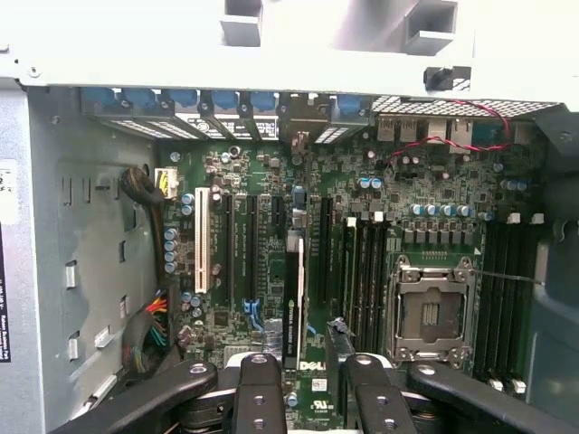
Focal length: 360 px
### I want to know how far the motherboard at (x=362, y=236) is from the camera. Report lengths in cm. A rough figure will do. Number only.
30

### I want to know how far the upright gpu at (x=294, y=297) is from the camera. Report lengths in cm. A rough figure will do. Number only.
22

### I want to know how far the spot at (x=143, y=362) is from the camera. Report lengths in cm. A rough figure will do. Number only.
24

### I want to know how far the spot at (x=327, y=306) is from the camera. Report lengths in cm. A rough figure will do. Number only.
31

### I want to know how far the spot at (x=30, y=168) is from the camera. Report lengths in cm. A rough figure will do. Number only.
15

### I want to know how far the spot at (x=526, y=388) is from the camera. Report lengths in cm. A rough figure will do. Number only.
31

